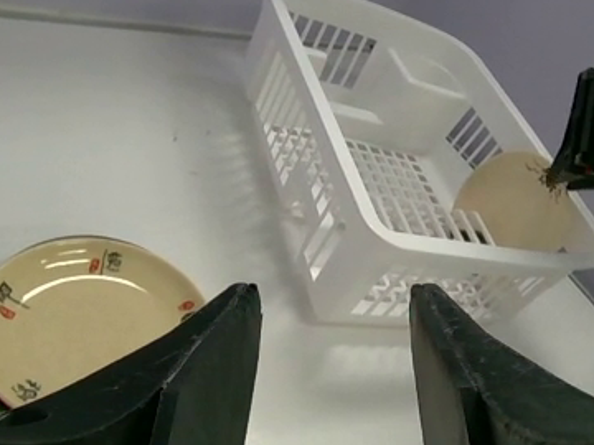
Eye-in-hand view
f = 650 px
**Question:** Give me the depth of the rack at 390,251. (Unit: meters)
**Answer:** about 0.493 metres

**Question:** how about the cream plate at 510,198, is it farther than 0.3 metres from the camera
Write 1 for yes and 0 for no.
**Answer:** 1

**Question:** How far is point 439,139 from me, looking through this camera (meters)?
**Answer:** about 0.833 metres

